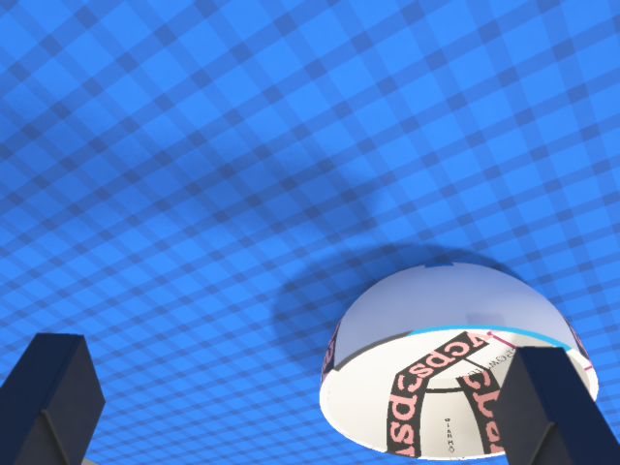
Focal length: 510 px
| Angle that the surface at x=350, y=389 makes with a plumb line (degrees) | 16 degrees |
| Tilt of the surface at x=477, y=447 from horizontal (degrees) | 89 degrees |
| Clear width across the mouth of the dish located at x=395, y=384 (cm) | 8.7 centimeters |
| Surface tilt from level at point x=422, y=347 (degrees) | 0 degrees |
